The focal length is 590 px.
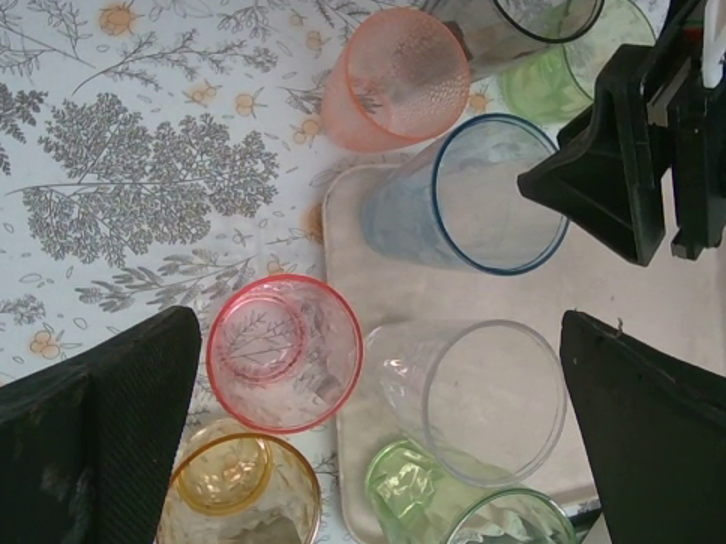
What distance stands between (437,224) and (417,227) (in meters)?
0.025

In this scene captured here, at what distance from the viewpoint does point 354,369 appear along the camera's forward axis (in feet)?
1.063

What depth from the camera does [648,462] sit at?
10.0 cm

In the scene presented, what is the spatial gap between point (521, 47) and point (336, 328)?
0.635ft

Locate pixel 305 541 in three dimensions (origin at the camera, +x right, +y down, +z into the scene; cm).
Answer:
(-3.0, 14.3, 31.7)

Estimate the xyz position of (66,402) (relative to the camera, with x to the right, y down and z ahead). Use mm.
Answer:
(-44, 19, 89)

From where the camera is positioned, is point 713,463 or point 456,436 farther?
point 456,436

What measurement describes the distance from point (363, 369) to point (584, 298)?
0.198 metres

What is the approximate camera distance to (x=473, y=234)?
33.2 centimetres

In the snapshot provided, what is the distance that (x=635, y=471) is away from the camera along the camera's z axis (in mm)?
105

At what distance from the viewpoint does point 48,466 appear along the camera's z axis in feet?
0.275

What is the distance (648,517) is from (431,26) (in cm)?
29.9

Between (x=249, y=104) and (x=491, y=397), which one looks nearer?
(x=491, y=397)

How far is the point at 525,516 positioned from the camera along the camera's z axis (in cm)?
30.4

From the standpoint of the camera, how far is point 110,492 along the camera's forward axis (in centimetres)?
10.3

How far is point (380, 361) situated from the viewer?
1.331ft

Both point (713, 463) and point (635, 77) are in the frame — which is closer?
point (713, 463)
